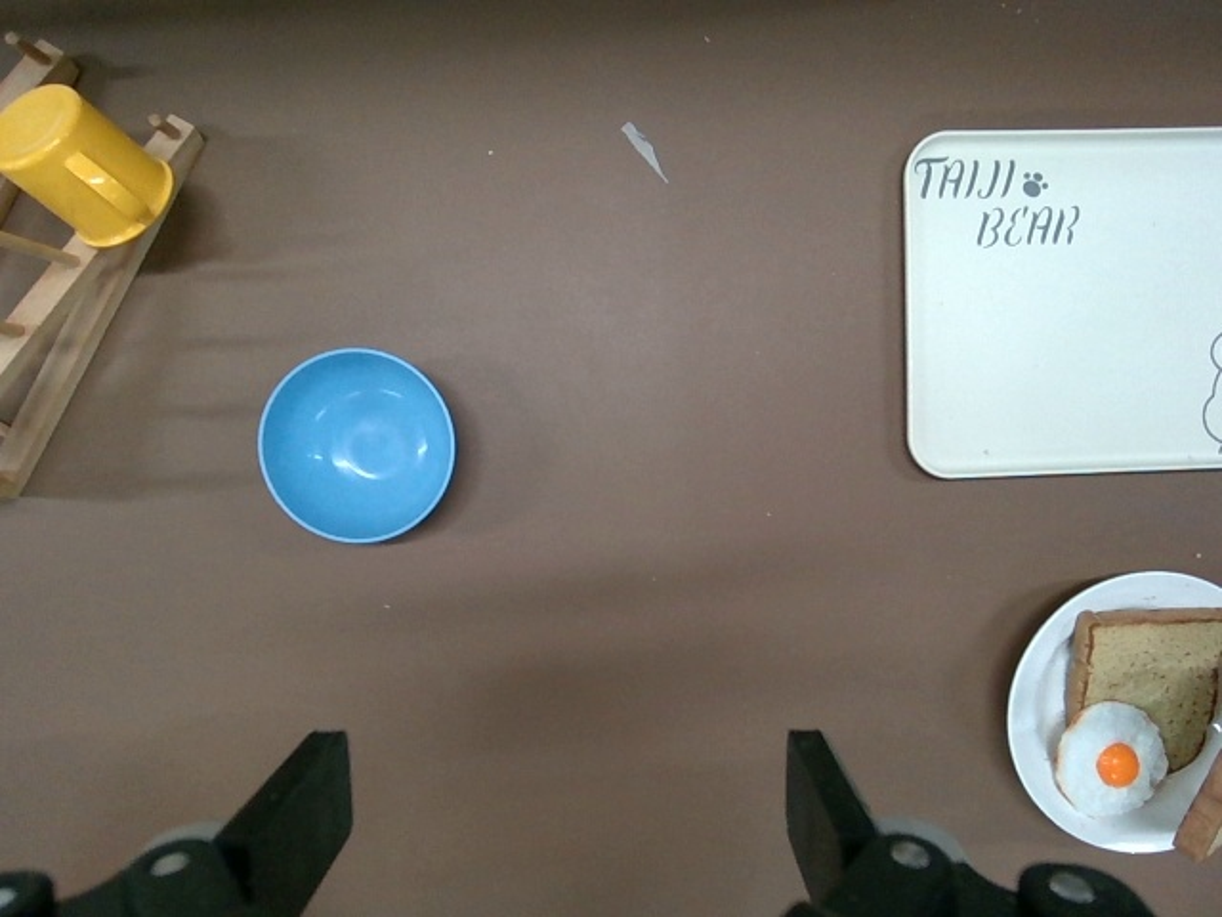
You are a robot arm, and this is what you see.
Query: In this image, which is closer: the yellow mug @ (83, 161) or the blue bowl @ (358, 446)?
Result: The yellow mug
